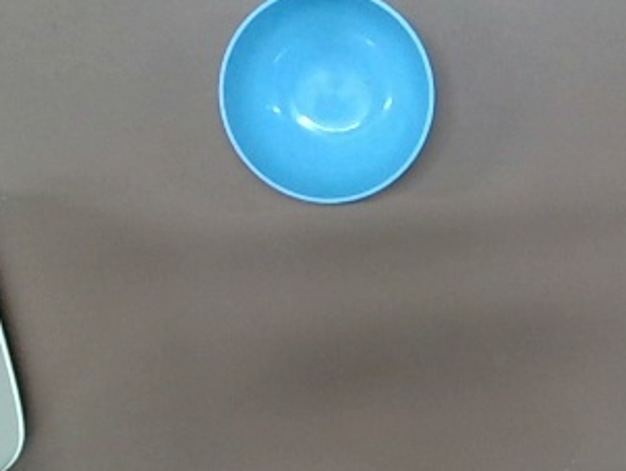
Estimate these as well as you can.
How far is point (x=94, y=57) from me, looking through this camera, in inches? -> 22.3 inches.
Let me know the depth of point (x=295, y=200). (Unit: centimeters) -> 57.2 centimeters.
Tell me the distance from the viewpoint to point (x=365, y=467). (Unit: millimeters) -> 613 millimeters.
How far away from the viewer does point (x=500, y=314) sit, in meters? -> 0.572 meters.
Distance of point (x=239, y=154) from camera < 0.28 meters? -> Nope.
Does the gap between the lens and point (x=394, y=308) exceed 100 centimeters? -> Nope.
